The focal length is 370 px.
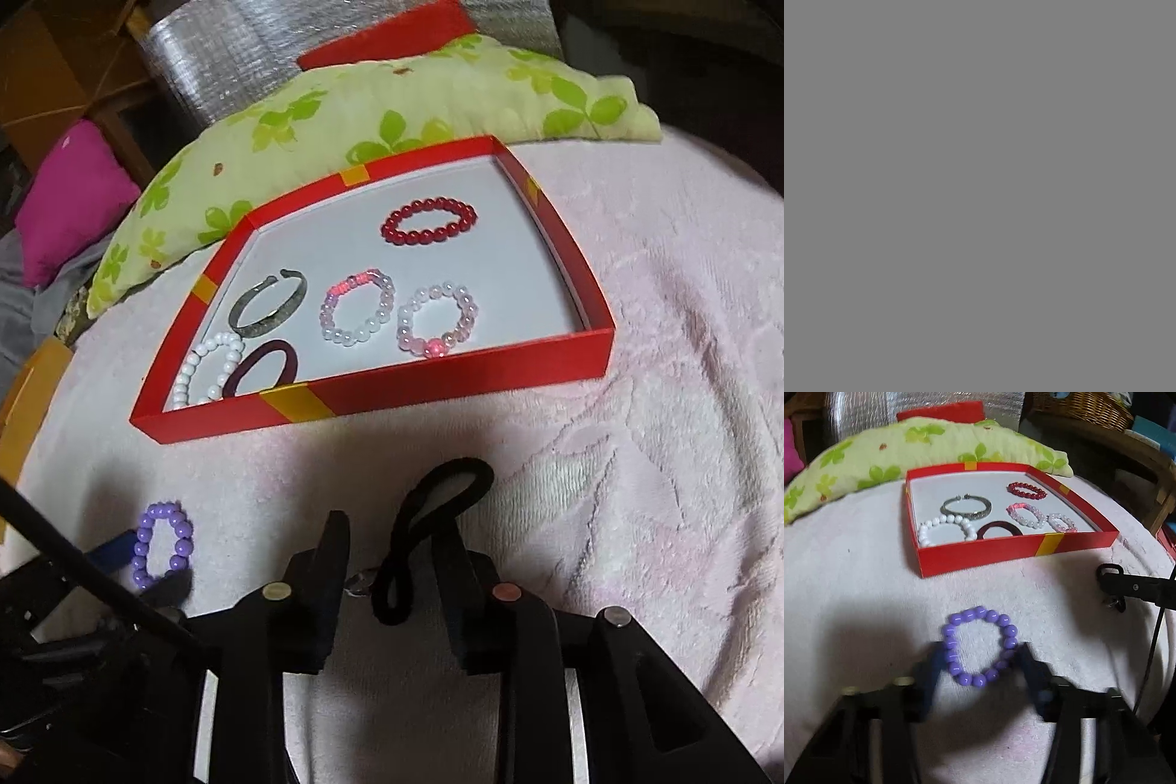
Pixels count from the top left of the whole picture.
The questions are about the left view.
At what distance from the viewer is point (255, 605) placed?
70 mm

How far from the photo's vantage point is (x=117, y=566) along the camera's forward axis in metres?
0.156

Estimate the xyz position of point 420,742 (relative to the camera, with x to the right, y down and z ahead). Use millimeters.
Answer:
(10, 120, 85)

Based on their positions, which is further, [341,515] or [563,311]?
[563,311]

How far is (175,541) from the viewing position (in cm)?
16.7

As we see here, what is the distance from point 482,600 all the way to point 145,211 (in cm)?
60.9

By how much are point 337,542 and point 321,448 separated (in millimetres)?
71

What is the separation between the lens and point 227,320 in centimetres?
26.3

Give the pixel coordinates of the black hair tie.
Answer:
[428,513]

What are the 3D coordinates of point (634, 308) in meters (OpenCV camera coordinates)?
(0.127, -0.047, 0.163)

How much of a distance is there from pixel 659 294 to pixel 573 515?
13.9 cm

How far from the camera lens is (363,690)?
0.335 ft

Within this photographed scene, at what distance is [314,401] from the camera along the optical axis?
0.531 feet

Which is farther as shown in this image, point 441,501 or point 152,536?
point 152,536

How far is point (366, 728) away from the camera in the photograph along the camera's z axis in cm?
9.3

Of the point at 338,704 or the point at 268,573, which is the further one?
the point at 268,573

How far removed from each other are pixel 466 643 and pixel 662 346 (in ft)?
0.521

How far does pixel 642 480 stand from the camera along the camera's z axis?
11.2cm
